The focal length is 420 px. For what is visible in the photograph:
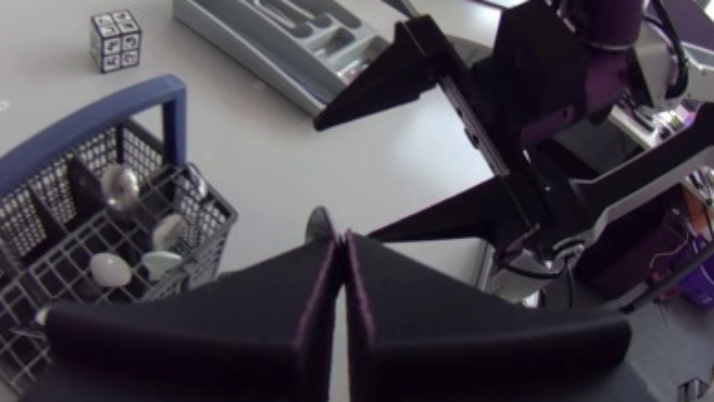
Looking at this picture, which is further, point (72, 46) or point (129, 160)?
point (72, 46)

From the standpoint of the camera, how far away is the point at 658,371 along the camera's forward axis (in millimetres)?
1614

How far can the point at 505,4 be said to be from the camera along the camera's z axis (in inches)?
53.71

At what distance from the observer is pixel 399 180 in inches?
23.10

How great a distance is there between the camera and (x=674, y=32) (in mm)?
197

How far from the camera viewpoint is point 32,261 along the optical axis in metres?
0.295

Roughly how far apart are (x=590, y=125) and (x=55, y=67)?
7.956 feet

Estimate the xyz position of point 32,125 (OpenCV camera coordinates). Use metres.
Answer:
(-0.393, -0.075, 0.386)

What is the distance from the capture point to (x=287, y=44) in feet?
2.021

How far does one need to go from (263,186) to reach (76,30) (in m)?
0.403

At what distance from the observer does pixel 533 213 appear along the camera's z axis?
0.214 meters

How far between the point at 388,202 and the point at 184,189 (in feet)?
1.002

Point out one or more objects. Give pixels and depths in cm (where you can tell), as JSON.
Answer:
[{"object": "basket", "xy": [66, 252], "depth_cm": 23.3}, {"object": "grey drawer tray", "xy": [268, 8]}]

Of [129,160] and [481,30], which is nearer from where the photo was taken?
[129,160]

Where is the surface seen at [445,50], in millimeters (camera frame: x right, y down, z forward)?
(55, -92, 241)

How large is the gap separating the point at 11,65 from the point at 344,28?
56.4cm

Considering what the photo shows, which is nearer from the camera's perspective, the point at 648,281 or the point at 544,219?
the point at 544,219

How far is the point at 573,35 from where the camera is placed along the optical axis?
177 mm
